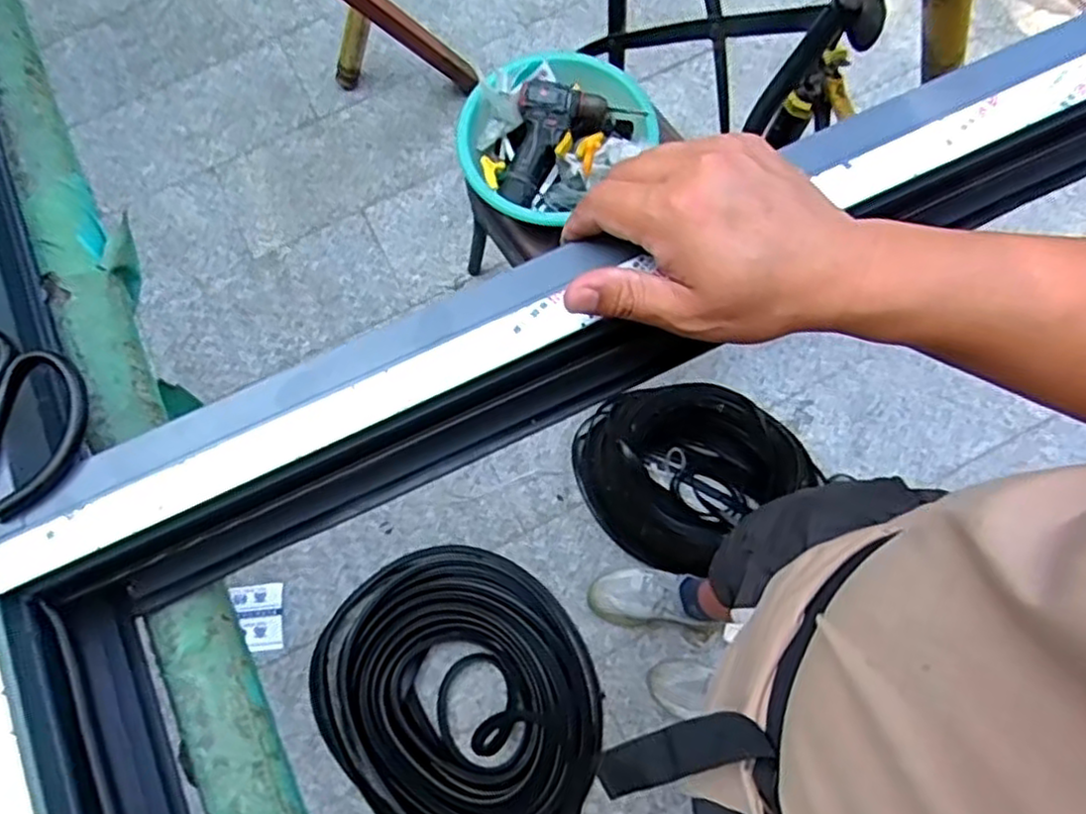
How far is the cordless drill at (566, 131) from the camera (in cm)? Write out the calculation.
Endpoints: (566, 84), (526, 208)
Real size ≈ 21.1 cm
Apparent size = √((566 - 526)² + (208 - 84)²) = 130 px
Focal length ≈ 710 px
Depth = focal length · real size / apparent size = 710 · 21.1 / 130 = 115.2 cm
